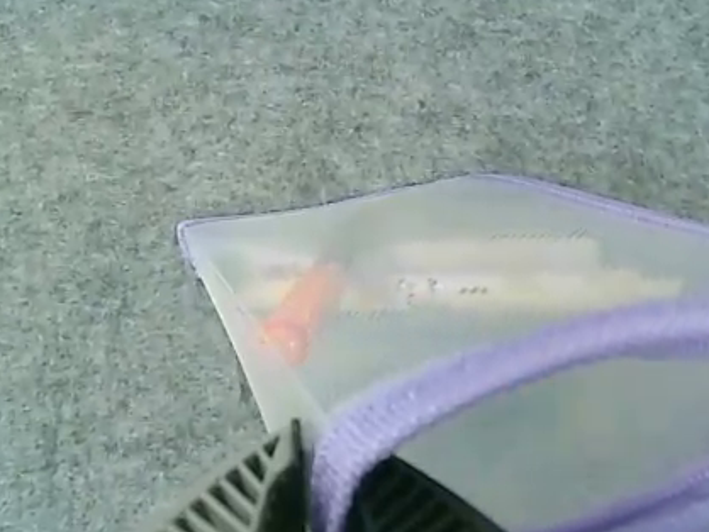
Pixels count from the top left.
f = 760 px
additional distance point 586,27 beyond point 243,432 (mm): 68
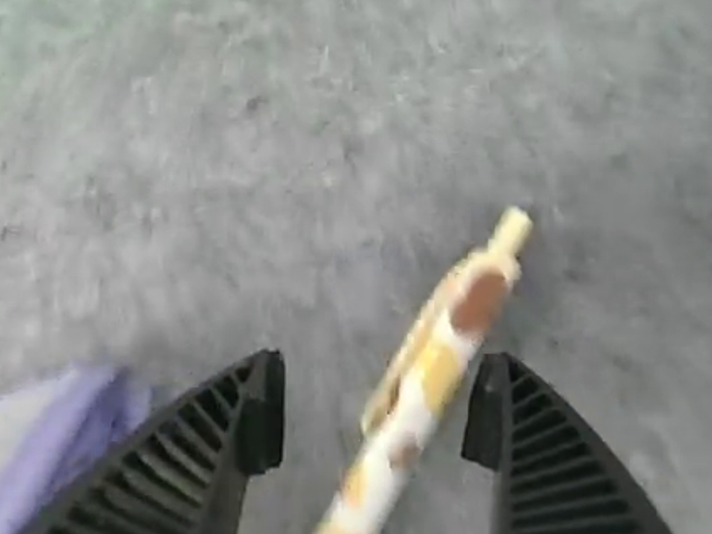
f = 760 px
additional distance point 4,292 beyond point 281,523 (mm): 31
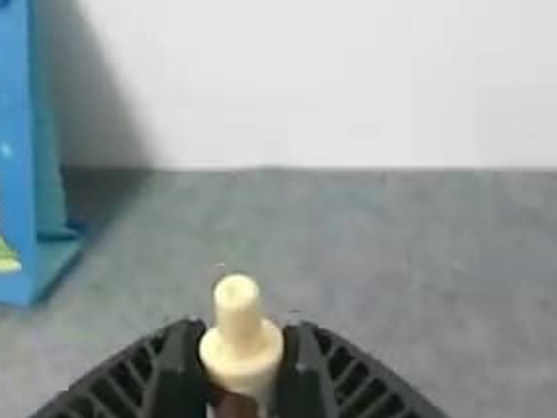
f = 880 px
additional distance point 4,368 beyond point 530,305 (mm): 108
